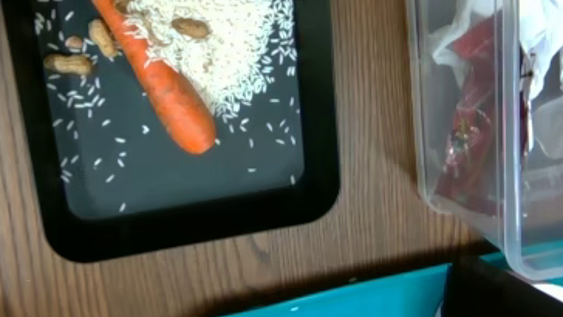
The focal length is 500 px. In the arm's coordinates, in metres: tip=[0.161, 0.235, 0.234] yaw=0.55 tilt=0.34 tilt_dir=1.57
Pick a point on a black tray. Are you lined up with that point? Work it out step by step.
Black tray: at (180, 198)
Where the gripper would land: (140, 90)
Offset right in the picture ≈ 0.027 m
Offset up in the picture ≈ -0.076 m
Picture right, in the arm's axes = (cos(yaw), sin(yaw)) = (cos(0.55), sin(0.55)) = (0.853, 0.523)
Picture up, in the arm's axes = (-sin(yaw), cos(yaw)) = (-0.523, 0.853)
Move = offset right × picture right + offset up × picture up = 0.027 × (0.853, 0.523) + (-0.076) × (-0.523, 0.853) = (0.063, -0.051) m
New position = tip + move = (0.161, 0.235) + (0.063, -0.051) = (0.224, 0.184) m
Distance to move = √(0.063² + (-0.051)²) = 0.081 m
Lined up (within 0.02 m)? 0.081 ≥ 0.02, so no
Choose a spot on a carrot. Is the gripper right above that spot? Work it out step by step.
Carrot: at (183, 113)
Where the gripper would land: (140, 90)
Offset right in the picture ≈ 0.025 m
Offset up in the picture ≈ -0.012 m
Picture right, in the arm's axes = (cos(yaw), sin(yaw)) = (cos(0.55), sin(0.55)) = (0.853, 0.523)
Picture up, in the arm's axes = (-sin(yaw), cos(yaw)) = (-0.523, 0.853)
Move = offset right × picture right + offset up × picture up = 0.025 × (0.853, 0.523) + (-0.012) × (-0.523, 0.853) = (0.028, 0.003) m
New position = tip + move = (0.161, 0.235) + (0.028, 0.003) = (0.189, 0.238) m
Distance to move = √(0.028² + 0.003²) = 0.028 m
Lined up (within 0.02 m)? 0.028 ≥ 0.02, so no
